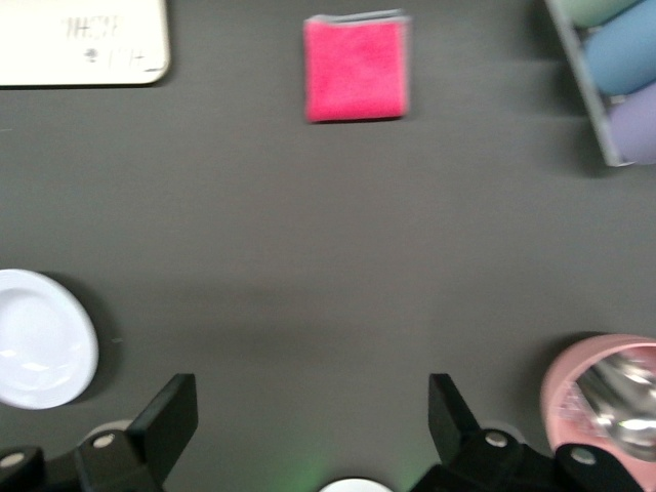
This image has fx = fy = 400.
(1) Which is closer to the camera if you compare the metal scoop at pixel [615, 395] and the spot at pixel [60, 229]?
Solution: The metal scoop at pixel [615, 395]
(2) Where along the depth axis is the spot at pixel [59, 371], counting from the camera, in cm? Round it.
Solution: 61 cm
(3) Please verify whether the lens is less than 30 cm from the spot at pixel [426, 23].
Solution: Nope
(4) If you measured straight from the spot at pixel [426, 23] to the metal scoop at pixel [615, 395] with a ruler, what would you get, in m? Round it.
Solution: 0.50 m
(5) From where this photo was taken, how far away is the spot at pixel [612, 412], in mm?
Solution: 479 mm
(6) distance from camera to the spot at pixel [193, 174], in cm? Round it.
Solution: 54 cm
